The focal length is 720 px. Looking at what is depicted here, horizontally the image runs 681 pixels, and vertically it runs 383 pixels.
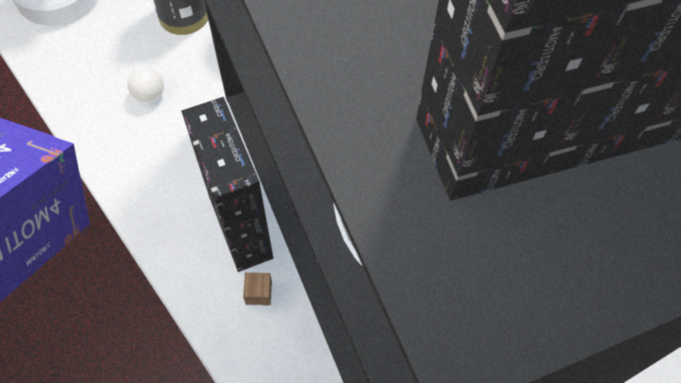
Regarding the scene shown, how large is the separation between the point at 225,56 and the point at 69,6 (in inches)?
9.67

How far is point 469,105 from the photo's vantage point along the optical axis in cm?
34.1

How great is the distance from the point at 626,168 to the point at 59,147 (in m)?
0.346

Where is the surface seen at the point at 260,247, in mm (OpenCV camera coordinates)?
(-81, 57, 732)

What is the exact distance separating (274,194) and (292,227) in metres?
0.045

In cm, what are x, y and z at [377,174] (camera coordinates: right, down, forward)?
(2.1, -1.0, 41.9)

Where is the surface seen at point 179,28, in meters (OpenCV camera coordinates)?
(-0.200, -0.203, 0.899)

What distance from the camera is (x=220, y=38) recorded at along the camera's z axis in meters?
0.764

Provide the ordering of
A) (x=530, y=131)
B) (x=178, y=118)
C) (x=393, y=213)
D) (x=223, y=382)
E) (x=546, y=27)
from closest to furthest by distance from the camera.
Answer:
(x=546, y=27) → (x=530, y=131) → (x=393, y=213) → (x=223, y=382) → (x=178, y=118)

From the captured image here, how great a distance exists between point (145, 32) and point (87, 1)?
8.3 cm

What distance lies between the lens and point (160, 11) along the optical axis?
2.893 ft

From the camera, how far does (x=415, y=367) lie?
0.368 metres

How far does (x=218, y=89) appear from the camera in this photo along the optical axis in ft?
2.864

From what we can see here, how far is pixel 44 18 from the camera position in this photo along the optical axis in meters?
0.899

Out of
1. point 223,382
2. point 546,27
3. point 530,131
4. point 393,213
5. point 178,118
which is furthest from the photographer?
point 178,118

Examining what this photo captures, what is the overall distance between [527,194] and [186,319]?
0.439m

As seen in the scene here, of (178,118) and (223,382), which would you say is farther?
(178,118)

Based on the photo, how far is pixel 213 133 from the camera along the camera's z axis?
0.639 m

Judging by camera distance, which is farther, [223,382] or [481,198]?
[223,382]

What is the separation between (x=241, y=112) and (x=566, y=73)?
1.864 ft

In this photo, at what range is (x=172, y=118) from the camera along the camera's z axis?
2.796ft

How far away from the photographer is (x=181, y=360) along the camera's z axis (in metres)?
1.452

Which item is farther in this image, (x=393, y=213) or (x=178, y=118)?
(x=178, y=118)
